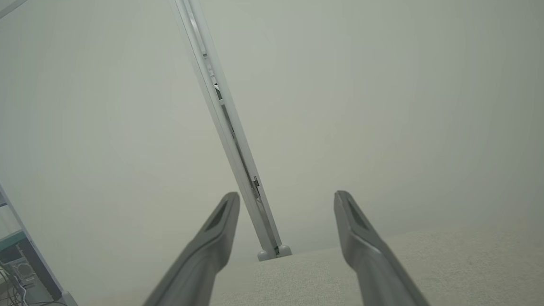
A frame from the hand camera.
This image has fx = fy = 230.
| range to the spot at pixel (57, 36) | 0.780 meters. |
| the spot at pixel (24, 272) depth from viewpoint | 1.397 meters. |
| farther target (the spot at pixel (523, 291), the spot at pixel (242, 7)) | The spot at pixel (242, 7). |
| camera depth of the spot at pixel (311, 24) | 0.640 meters. |
| depth reading for the spot at pixel (443, 129) | 0.610 meters. |
